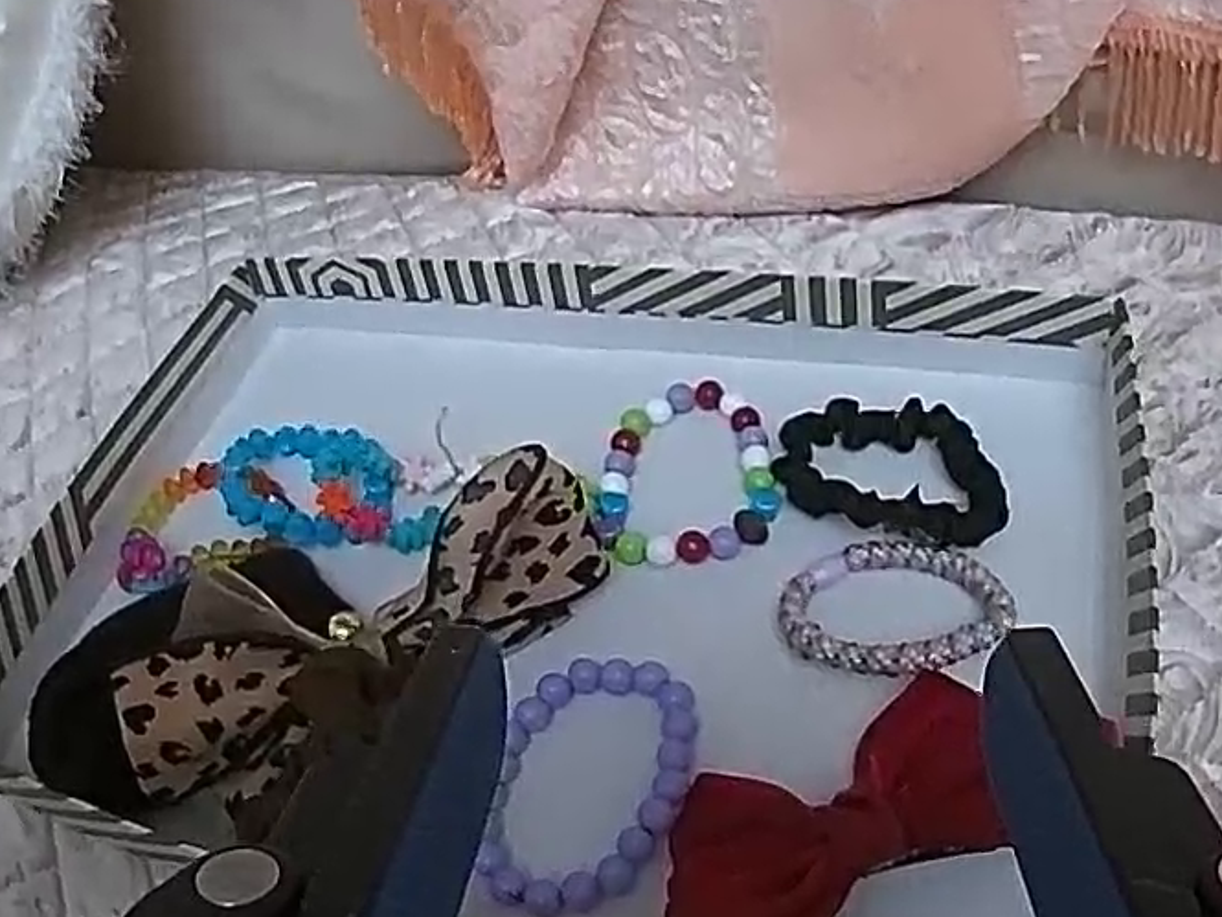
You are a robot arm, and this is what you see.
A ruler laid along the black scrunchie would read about 7 centimeters.
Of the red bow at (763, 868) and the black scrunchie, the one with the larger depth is the black scrunchie.
